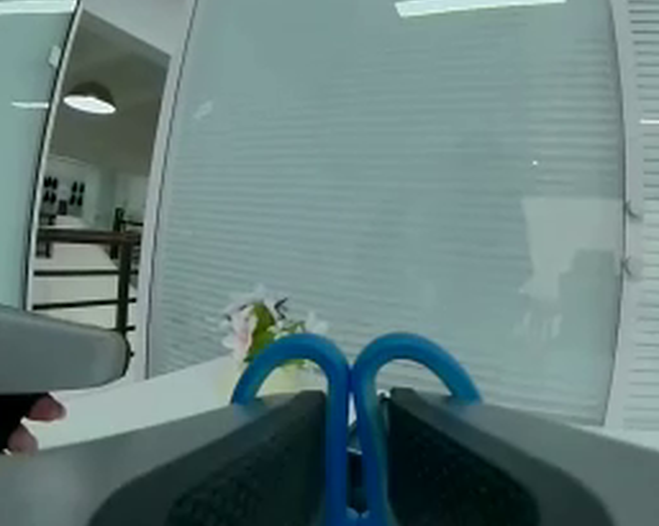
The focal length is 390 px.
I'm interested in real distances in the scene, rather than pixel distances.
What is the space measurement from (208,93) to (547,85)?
0.83 metres

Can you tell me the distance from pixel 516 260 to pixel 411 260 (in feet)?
0.64

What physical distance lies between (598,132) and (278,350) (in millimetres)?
707

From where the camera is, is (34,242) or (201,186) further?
(34,242)

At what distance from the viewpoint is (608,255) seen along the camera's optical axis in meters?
0.57

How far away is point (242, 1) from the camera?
91.2cm

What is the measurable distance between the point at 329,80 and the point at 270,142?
19.8 cm

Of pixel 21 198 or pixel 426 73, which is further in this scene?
pixel 21 198

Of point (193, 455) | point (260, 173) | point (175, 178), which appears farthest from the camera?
point (175, 178)

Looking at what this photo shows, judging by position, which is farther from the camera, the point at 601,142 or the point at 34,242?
the point at 34,242

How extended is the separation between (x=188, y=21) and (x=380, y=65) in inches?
26.41

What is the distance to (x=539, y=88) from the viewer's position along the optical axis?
1.976ft

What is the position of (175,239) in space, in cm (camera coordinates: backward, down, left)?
(-101.0, -5.4, 41.2)

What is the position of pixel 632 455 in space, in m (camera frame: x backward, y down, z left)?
(-0.064, 0.042, -0.060)

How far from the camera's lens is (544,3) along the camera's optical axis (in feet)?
1.91

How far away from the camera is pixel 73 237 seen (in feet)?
6.87

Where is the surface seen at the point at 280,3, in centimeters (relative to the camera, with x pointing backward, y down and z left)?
(-85.4, -65.6, 13.6)

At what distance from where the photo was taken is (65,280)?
2.39 metres

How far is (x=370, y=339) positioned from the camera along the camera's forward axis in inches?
30.43

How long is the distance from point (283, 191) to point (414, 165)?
0.990 ft

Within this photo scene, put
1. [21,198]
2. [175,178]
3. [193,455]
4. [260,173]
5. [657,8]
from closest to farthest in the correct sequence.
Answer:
[193,455] < [657,8] < [260,173] < [175,178] < [21,198]

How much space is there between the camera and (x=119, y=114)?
2.58 m

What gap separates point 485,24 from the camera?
0.64 metres
